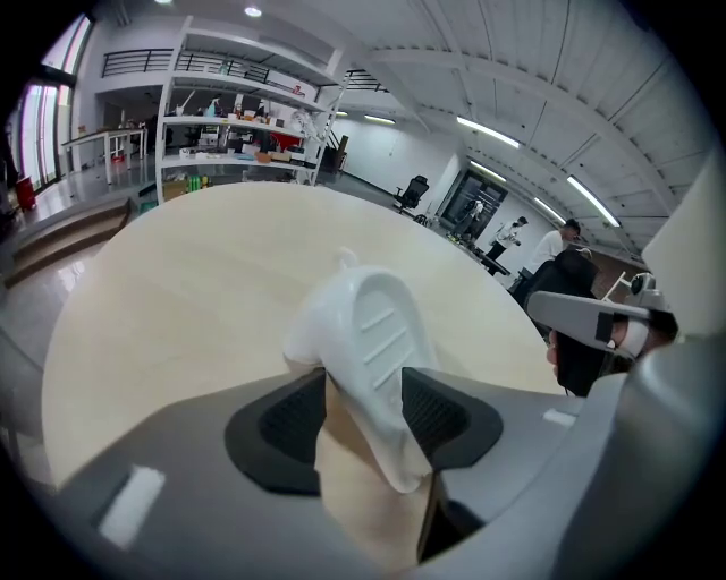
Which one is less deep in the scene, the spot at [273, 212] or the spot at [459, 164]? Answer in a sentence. From the camera's viewpoint, the closer of the spot at [273, 212] and the spot at [459, 164] is the spot at [273, 212].
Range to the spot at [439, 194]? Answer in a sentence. By my estimate, the spot at [439, 194] is 4.614m from the camera.
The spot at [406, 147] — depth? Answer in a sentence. The camera is separated from the spot at [406, 147] by 4.188m.
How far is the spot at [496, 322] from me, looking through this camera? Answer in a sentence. Seen from the camera, the spot at [496, 322] lies at a depth of 0.326m.
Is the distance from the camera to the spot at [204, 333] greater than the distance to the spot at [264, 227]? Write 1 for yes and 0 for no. 0
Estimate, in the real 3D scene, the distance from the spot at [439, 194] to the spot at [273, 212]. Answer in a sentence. The 3D distance between the spot at [439, 194] and the spot at [273, 212] comes to 5.707m.
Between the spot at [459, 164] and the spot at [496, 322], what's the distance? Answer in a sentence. Measured in 3D, the distance from the spot at [459, 164] to the spot at [496, 322] is 6.275m.
